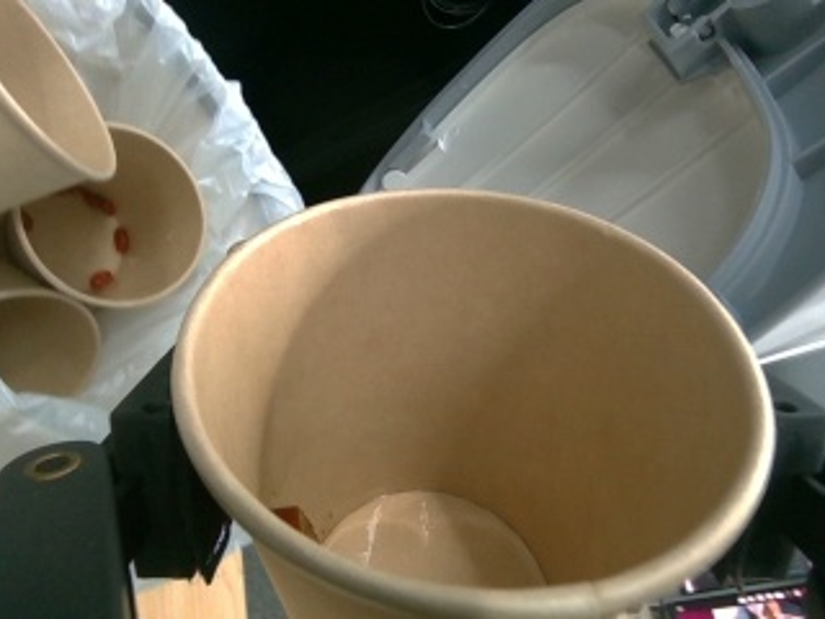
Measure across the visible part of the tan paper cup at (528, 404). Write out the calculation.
Physical span ≈ 7.1 cm
Opposite edges: (176, 404), (766, 404)
Span in pixels = 766 - 176 = 590 px
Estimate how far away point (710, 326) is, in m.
0.08
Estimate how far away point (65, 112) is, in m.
0.21
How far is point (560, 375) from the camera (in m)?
0.11
